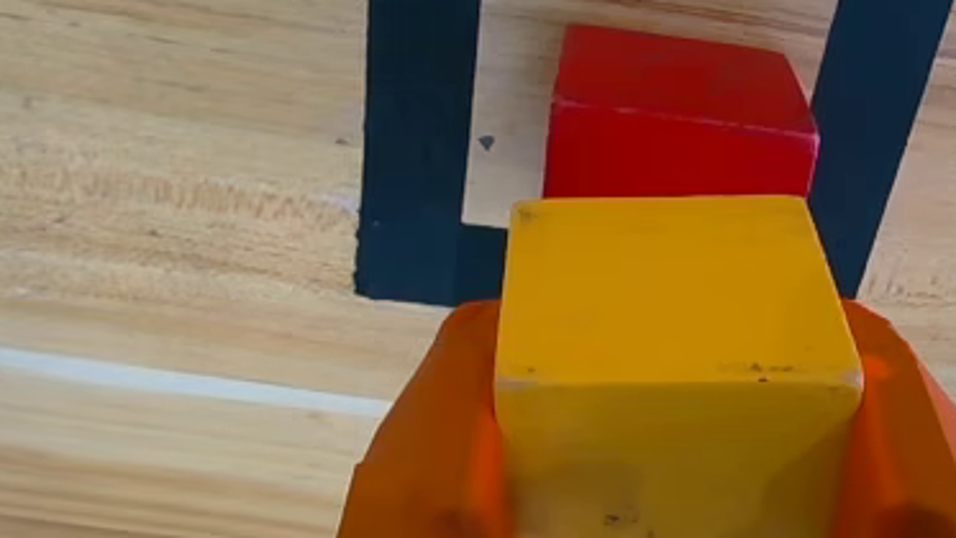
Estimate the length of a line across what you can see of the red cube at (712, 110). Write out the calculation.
True span ~ 4.0 cm
Edge pixels: (552, 110), (811, 110)
Apparent span = 811 - 552 = 259 px
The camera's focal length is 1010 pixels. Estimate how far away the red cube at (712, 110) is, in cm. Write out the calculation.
Depth = focal length * true span / apparent span = 1010 * 4.0 / 259 = 15.6 cm
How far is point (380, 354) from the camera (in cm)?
21.6
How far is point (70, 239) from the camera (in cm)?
20.3
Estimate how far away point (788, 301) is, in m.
0.125
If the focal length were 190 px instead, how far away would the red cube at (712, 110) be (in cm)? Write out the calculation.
Depth = focal length * true span / apparent span = 190 * 4.0 / 259 = 2.9 cm
